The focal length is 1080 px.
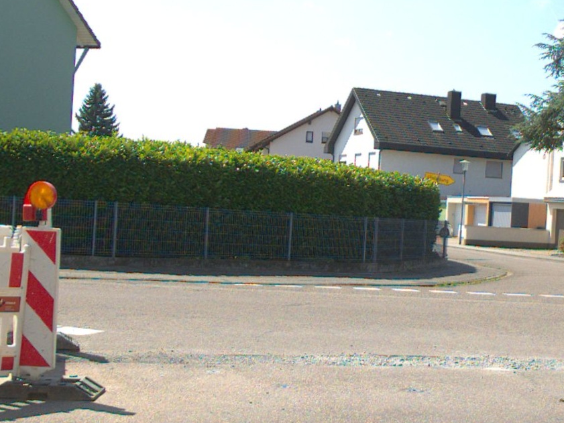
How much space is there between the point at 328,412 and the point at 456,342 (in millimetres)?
4624

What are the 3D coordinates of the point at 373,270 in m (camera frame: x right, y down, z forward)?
(2.19, 1.35, 25.87)

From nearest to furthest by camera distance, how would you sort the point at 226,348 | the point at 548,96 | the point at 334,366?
the point at 334,366
the point at 226,348
the point at 548,96

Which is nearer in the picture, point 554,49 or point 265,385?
point 265,385

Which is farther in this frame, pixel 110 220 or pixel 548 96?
pixel 548 96

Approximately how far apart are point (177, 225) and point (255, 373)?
548 inches

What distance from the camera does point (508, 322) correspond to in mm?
14569

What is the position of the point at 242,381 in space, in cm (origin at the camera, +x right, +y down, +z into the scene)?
(-33, 136, 917)

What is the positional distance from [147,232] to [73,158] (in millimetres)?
2099

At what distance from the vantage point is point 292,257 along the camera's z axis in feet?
82.4

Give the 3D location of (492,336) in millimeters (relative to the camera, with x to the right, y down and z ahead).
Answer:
(2566, 1459, 13049)

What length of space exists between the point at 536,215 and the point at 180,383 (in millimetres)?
55764

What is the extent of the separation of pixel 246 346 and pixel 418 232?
1880 cm

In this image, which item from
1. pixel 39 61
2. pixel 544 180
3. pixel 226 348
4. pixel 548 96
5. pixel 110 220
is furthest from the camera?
pixel 544 180

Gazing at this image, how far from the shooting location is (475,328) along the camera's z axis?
539 inches

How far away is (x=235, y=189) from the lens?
79.1 feet

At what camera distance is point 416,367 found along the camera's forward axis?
1032 cm

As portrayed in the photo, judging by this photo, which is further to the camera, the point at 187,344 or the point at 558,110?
the point at 558,110

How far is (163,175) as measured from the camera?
75.7 feet

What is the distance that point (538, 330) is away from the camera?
1402 centimetres

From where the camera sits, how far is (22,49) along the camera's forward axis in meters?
34.5

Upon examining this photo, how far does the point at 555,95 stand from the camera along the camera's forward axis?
1759 inches

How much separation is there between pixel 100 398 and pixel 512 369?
4210 mm
